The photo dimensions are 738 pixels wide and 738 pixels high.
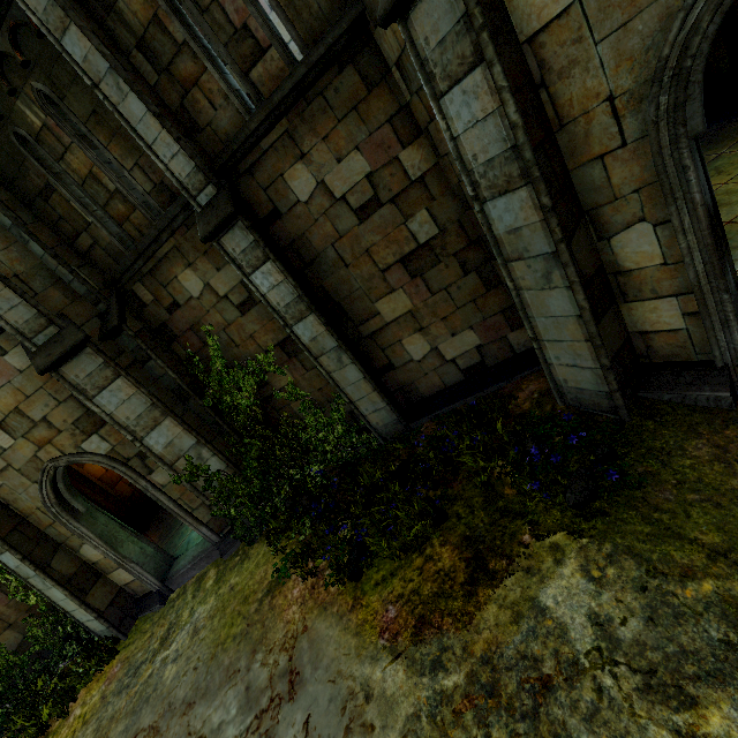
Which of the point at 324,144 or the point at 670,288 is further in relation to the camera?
the point at 324,144

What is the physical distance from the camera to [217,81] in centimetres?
556

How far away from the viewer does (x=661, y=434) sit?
4445 millimetres

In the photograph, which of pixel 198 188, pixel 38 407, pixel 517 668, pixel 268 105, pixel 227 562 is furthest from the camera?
pixel 227 562

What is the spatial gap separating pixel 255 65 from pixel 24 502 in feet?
31.6

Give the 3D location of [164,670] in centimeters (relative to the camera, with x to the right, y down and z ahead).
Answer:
(-382, 563, 689)

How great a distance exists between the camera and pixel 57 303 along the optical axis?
7285 mm

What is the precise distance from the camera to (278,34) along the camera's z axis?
5.27m

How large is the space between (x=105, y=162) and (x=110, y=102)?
1.31 m

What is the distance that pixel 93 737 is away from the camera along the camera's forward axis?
21.7ft

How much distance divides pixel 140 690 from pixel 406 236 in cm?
957

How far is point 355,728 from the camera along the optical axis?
13.2 ft

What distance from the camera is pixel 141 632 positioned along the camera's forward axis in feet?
27.7

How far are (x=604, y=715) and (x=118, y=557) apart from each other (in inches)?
375

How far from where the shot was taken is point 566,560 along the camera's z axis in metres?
3.95

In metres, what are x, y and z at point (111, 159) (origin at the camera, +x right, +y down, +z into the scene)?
(-4.44, -3.61, 6.36)

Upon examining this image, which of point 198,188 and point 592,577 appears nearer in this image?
point 592,577

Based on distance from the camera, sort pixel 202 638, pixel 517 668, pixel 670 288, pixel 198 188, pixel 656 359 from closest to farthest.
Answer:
pixel 517 668 → pixel 670 288 → pixel 656 359 → pixel 198 188 → pixel 202 638

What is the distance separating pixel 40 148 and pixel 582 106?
27.5 ft

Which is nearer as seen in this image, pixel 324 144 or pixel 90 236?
pixel 324 144

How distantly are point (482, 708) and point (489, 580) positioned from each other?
1.15m

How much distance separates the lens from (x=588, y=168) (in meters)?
3.90

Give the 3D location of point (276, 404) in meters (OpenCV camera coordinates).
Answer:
(-2.13, 0.81, 8.46)
